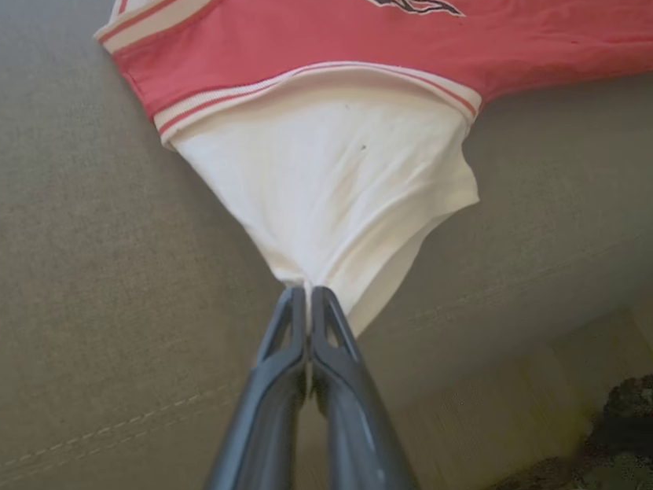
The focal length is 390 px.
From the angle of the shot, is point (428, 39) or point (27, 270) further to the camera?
point (428, 39)

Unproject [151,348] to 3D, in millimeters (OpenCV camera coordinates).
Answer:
(-76, 45, 161)

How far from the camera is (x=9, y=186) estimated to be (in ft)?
0.548

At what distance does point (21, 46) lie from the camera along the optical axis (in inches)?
7.85

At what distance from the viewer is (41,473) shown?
0.469ft

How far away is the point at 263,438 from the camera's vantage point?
0.200 ft

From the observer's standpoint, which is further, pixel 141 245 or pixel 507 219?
pixel 507 219

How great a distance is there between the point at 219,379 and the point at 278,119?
11.8 cm

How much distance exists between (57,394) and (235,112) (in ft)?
0.463

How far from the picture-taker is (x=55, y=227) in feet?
0.540

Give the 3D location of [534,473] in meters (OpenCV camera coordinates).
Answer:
(0.242, 0.264, 0.435)

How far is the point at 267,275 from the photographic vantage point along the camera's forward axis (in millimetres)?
182

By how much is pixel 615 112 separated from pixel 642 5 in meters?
0.101

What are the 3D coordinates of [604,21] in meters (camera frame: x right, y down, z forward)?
(0.200, -0.160, 0.283)

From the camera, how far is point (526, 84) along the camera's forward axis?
9.09 inches

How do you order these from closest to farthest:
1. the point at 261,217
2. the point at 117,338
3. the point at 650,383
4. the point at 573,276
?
1. the point at 261,217
2. the point at 117,338
3. the point at 573,276
4. the point at 650,383

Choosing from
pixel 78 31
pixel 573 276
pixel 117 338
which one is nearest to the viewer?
pixel 117 338

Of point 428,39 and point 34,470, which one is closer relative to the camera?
point 34,470

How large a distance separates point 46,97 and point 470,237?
9.30 inches

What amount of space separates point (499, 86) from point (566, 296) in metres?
0.134

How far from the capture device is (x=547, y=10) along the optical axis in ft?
0.904

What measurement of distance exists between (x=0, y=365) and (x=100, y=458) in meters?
0.056

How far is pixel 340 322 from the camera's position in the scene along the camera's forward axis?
0.089 metres
